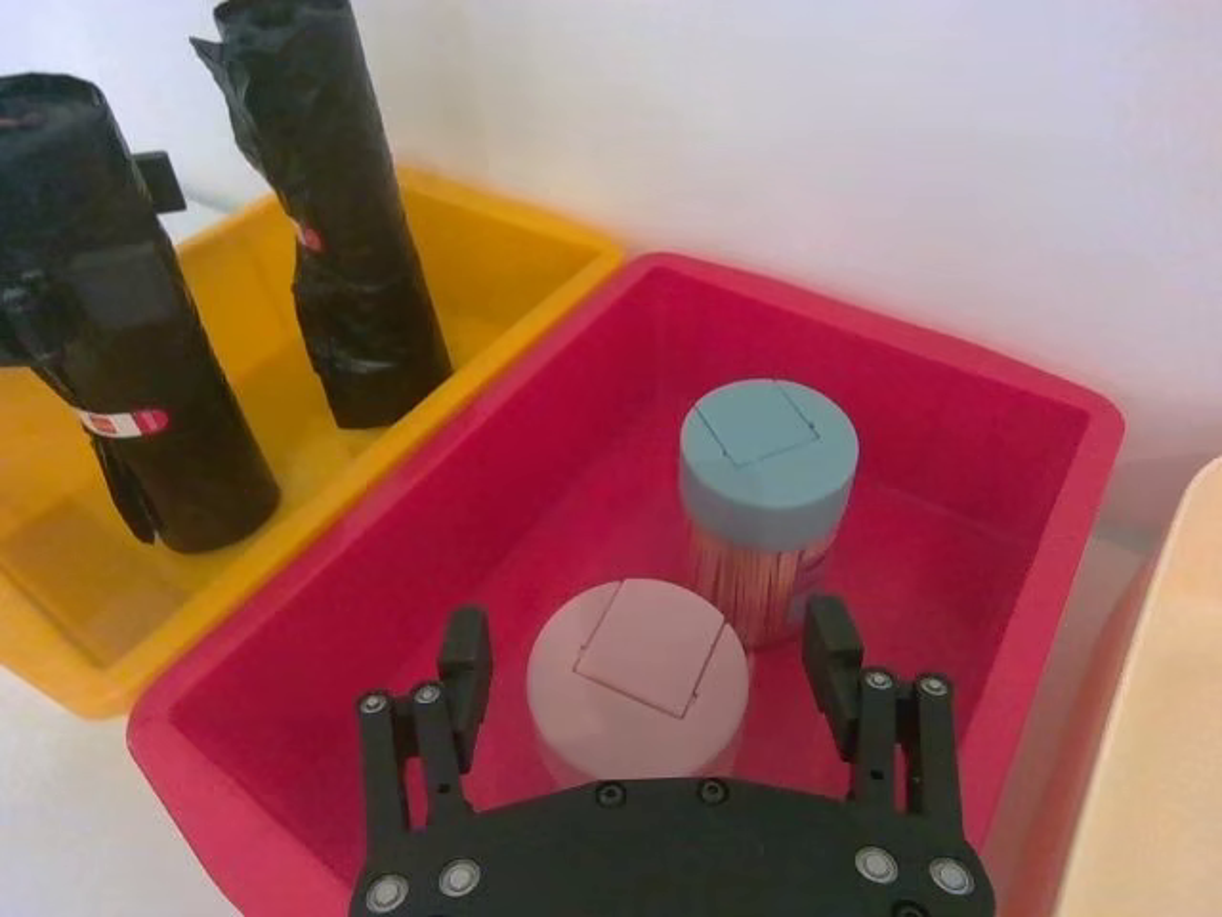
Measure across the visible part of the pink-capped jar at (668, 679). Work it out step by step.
Physical size: about 4.9 cm
Endpoints: (527, 679), (749, 679)
Size in pixels = 749 - 527 = 222 px
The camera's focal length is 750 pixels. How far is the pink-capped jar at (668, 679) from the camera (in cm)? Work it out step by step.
Depth = focal length * physical size / size in pixels = 750 * 4.9 / 222 = 16.6 cm
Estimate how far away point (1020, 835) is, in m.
0.217
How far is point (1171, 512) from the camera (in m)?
0.266
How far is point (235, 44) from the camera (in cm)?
22.2
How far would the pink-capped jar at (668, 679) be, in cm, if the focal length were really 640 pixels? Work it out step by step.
Depth = focal length * physical size / size in pixels = 640 * 4.9 / 222 = 14.1 cm
